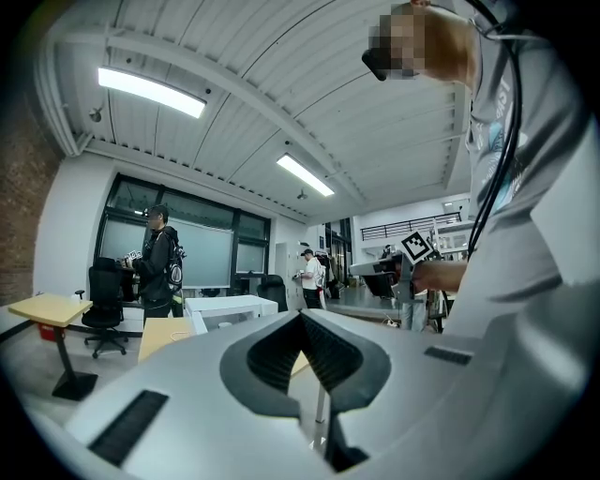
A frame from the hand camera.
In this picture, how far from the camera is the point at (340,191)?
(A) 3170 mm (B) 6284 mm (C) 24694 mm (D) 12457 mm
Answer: A
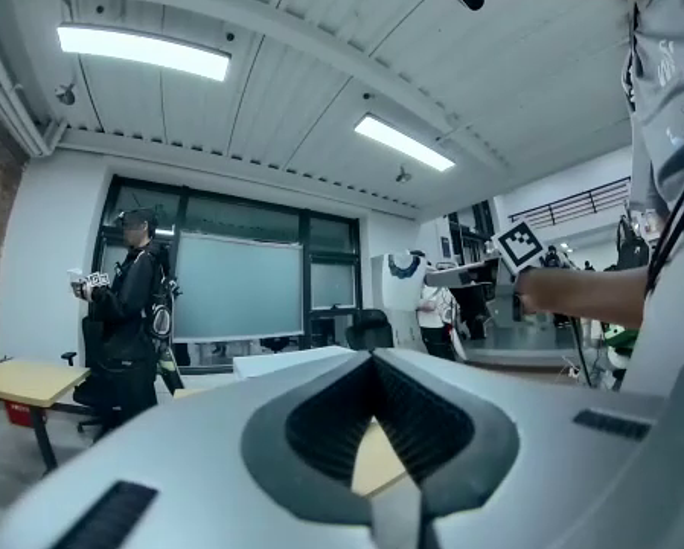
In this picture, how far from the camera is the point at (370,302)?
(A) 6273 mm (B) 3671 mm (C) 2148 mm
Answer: B
